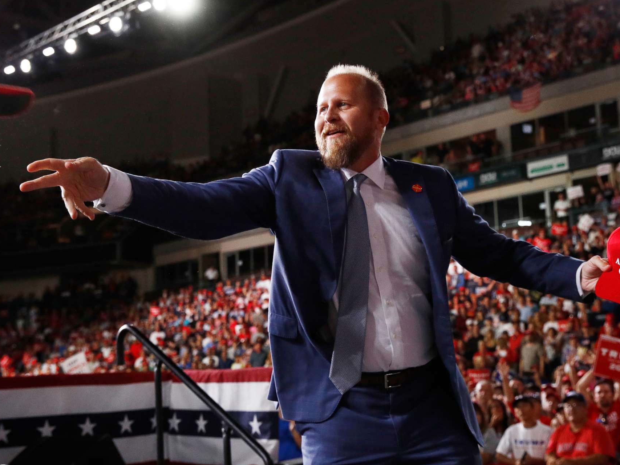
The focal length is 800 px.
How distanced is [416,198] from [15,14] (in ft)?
82.8

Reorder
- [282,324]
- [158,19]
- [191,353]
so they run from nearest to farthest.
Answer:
[282,324], [191,353], [158,19]

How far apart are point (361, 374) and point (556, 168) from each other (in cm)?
1718

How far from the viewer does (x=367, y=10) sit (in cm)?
2561

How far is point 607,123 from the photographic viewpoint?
18.2m

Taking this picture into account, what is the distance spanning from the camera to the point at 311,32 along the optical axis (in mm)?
27097

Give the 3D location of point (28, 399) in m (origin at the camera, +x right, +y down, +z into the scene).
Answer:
(-2.19, 1.30, 6.33)

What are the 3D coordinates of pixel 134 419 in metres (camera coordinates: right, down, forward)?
(-1.46, 1.55, 6.71)

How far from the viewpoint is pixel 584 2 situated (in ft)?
65.0

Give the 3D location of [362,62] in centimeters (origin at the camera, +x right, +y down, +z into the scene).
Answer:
(175, -564, 2624)

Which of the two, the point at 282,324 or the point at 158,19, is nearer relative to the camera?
the point at 282,324

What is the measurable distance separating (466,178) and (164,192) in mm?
18704

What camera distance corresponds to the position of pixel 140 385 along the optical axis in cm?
679

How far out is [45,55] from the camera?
1739cm

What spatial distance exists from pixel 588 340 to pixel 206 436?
5.07 meters

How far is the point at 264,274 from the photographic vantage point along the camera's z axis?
20709mm

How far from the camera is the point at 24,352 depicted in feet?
73.5

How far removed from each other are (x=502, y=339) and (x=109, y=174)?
9.03m

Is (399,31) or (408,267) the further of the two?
(399,31)

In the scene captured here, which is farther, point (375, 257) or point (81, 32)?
point (81, 32)

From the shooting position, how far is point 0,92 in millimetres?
2558

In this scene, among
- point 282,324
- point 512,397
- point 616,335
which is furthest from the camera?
point 616,335

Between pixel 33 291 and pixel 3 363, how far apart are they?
14.9 m
